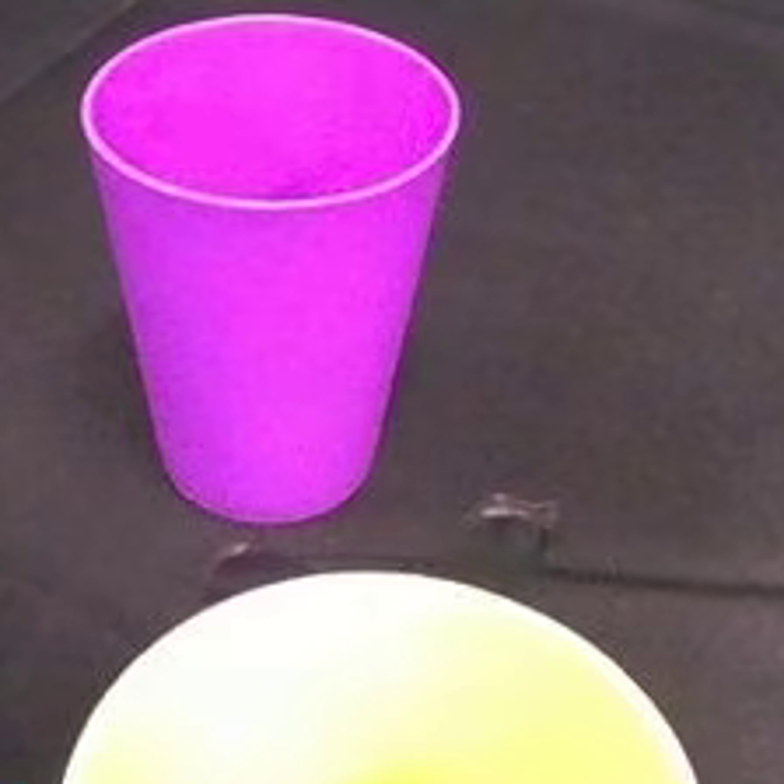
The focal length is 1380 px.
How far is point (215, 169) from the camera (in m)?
0.271
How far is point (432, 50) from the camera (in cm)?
41.7
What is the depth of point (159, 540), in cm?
27.2
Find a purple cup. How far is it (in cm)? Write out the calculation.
Position in the image: (267, 145)
Endpoints: (177, 483), (295, 18)
Apparent size = √((295 - 177)² + (483 - 18)²) = 480 px
Actual size ≈ 9.1 cm
Distance from the camera = focal length · actual size / apparent size = 1380 · 9.1 / 480 = 26.2 cm
